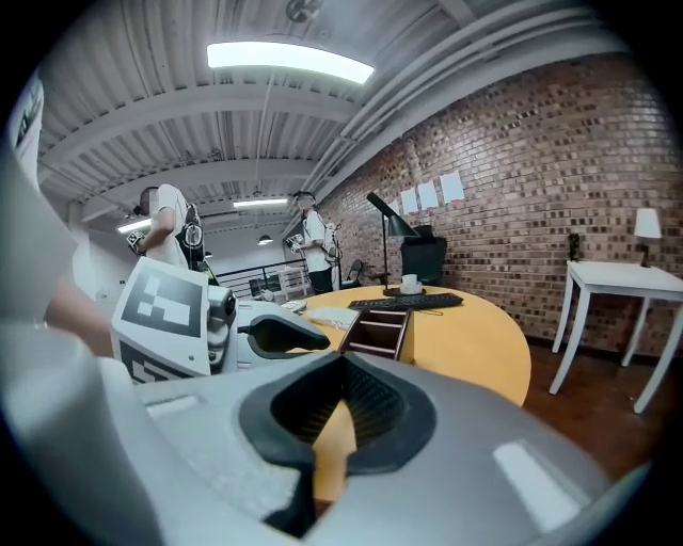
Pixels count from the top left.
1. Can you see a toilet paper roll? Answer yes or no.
no
2. Locate the organizer and estimate the distance from the camera (cm).
[377, 332], 29 centimeters
